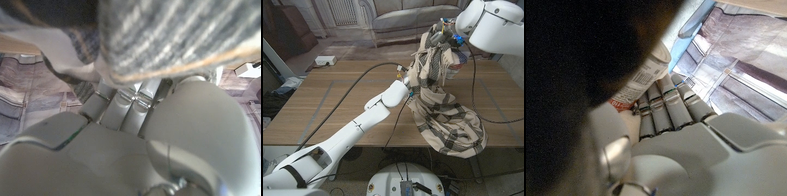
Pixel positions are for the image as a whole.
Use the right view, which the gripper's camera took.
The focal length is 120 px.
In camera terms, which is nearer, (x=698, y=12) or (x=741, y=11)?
(x=741, y=11)

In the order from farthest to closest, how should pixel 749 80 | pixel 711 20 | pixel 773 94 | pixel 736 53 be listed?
1. pixel 711 20
2. pixel 736 53
3. pixel 749 80
4. pixel 773 94

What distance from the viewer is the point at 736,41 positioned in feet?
1.972

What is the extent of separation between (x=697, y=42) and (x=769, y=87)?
410 mm

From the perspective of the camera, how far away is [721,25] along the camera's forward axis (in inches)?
27.27

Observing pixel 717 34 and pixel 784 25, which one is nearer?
pixel 784 25

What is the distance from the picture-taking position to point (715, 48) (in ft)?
2.251

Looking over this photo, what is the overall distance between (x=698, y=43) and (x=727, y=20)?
0.156 meters

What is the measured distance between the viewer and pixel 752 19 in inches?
22.52

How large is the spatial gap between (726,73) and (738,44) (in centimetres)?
12.5

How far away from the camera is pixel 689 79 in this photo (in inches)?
30.14

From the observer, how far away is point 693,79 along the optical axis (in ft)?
2.425

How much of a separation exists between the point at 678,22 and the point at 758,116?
0.591 m

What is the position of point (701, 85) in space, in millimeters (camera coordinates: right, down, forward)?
(237, -62, 676)

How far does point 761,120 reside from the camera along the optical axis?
0.465m

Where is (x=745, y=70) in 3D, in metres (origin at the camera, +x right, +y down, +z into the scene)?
(0.358, -0.102, 0.539)

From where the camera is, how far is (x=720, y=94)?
588 mm
